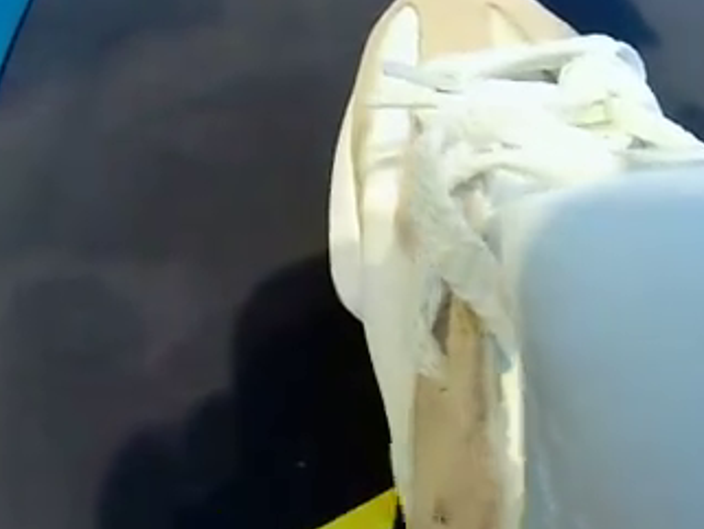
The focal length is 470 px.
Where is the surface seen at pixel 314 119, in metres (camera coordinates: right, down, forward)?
(-0.016, -0.058, 0.181)

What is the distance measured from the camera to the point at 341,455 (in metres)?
0.14

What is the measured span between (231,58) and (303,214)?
0.09 m

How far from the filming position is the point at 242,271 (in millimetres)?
163

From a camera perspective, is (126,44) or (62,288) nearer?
(62,288)

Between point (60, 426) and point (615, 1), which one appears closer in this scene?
point (60, 426)

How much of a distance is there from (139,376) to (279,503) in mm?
67

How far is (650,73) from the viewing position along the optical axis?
0.20m

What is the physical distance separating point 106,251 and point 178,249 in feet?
0.11

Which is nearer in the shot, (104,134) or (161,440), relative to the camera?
(161,440)

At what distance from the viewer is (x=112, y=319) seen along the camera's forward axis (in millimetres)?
158

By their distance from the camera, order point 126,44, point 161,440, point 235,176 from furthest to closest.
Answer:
point 126,44, point 235,176, point 161,440

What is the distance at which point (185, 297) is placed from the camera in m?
0.16

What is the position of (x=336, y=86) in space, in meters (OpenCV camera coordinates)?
(-0.009, -0.075, 0.186)

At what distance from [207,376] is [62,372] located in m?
0.06

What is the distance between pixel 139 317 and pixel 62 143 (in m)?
0.10

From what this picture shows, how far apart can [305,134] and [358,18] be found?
7.0cm

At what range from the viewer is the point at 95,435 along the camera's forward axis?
0.479 ft

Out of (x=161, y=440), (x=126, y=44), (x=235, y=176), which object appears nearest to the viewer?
(x=161, y=440)

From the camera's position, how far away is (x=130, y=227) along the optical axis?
0.553 ft

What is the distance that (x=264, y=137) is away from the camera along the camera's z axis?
179mm

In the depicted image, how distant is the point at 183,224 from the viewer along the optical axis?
0.17 meters

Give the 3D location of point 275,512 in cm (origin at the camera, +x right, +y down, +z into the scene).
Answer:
(-2.9, 8.2, 13.9)
